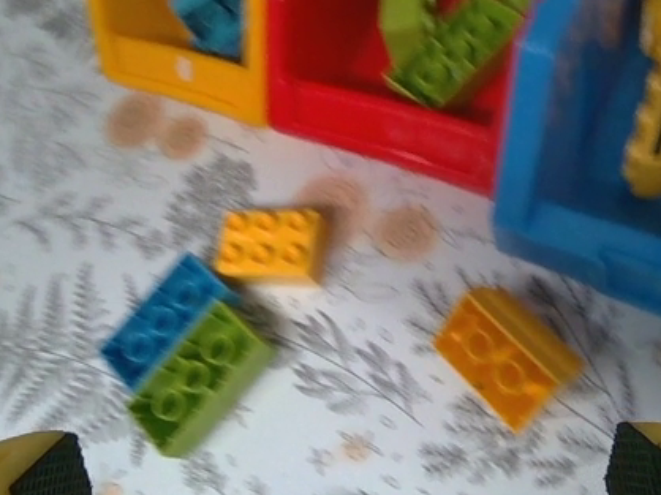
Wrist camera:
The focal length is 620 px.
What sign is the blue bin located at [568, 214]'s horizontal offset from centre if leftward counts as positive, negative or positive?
negative
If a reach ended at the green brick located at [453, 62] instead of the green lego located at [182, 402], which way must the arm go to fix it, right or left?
left
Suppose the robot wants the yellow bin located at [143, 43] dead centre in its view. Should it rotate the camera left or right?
left
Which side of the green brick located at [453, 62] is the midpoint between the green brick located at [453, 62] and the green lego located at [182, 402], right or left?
left
